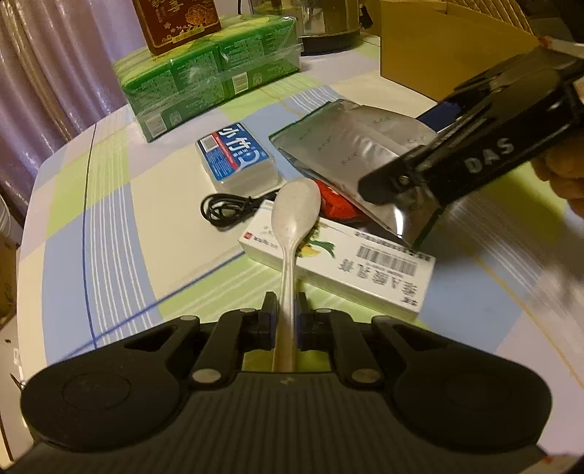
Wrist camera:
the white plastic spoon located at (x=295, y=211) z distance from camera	7.0 inches
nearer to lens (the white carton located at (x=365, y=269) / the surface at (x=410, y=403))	the surface at (x=410, y=403)
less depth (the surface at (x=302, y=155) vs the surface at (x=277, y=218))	the surface at (x=277, y=218)
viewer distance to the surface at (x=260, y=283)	7.5 inches
